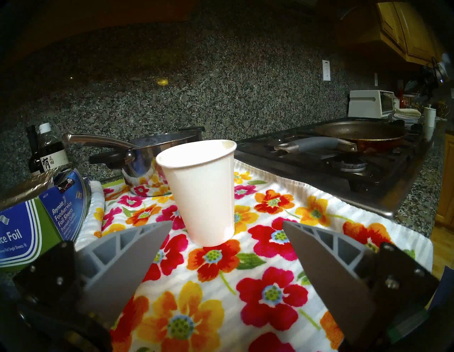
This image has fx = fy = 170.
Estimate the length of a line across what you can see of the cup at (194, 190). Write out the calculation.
True size ≈ 12.0 cm
Edges: (193, 242), (196, 141)
Size in pixels = sqrt((196 - 193)^2 + (242 - 141)^2) = 101 px
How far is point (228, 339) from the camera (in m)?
0.10
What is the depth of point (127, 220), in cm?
25.9
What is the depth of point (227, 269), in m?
0.16
